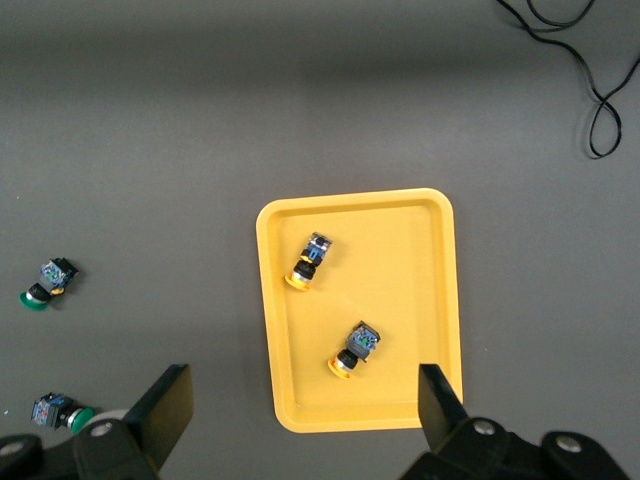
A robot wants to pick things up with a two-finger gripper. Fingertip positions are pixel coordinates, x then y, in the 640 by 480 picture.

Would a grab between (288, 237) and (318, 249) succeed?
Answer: No

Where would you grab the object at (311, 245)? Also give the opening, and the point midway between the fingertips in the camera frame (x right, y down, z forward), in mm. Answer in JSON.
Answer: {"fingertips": [[295, 252], [326, 268]], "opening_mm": 50, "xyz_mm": [-17, 26, 552]}

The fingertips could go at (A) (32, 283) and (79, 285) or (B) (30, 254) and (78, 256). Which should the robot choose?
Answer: A

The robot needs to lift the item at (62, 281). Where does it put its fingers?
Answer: [[50, 250], [71, 300]]

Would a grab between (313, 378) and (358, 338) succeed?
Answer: No

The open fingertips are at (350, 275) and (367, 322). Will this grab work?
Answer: No

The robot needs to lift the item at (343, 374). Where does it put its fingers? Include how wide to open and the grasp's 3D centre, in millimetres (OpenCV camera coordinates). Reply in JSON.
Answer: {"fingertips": [[338, 335], [371, 359]], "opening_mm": 59, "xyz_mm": [47, 154, 562]}

